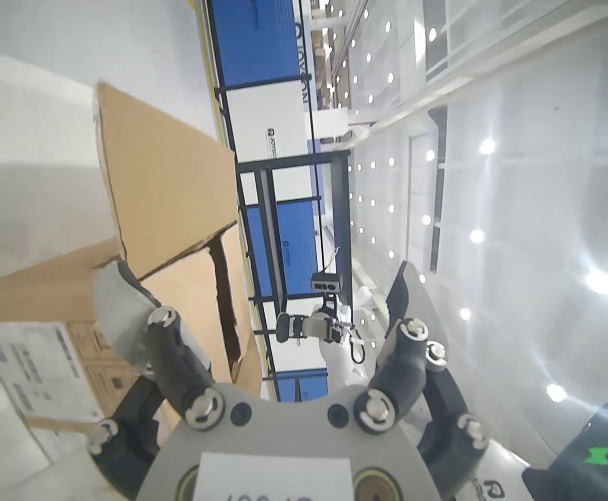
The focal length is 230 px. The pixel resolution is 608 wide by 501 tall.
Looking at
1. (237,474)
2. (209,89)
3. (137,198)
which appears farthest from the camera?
(209,89)

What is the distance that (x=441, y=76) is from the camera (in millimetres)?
3555

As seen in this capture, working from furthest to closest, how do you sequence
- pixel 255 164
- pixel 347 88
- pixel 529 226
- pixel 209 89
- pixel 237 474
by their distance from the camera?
1. pixel 347 88
2. pixel 529 226
3. pixel 209 89
4. pixel 255 164
5. pixel 237 474

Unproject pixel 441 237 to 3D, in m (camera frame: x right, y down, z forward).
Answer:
(3.196, -0.357, 4.720)

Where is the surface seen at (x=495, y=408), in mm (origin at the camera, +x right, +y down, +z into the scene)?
(3975, 2981, 4048)

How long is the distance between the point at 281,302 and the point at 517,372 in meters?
5.084

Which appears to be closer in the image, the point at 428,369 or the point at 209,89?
the point at 428,369

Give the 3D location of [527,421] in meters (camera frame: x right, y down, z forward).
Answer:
(4.179, 2.942, 3.516)

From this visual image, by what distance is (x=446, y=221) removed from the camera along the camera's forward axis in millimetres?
4539

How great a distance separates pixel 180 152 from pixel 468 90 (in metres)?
5.532

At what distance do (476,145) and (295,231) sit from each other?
3.609m

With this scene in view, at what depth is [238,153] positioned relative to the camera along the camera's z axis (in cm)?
286.2

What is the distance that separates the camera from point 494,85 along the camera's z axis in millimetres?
3346

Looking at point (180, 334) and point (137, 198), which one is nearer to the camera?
point (180, 334)

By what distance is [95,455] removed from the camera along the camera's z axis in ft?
0.191

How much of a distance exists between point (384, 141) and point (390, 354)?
21.784 feet

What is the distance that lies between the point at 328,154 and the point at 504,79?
15.219 ft

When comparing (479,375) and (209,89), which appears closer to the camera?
(209,89)

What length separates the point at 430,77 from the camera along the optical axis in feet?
12.600

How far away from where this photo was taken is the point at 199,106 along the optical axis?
220.4cm

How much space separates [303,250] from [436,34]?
4.297m

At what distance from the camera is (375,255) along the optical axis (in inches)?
257.57

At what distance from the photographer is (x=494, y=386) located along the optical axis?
405.7 cm
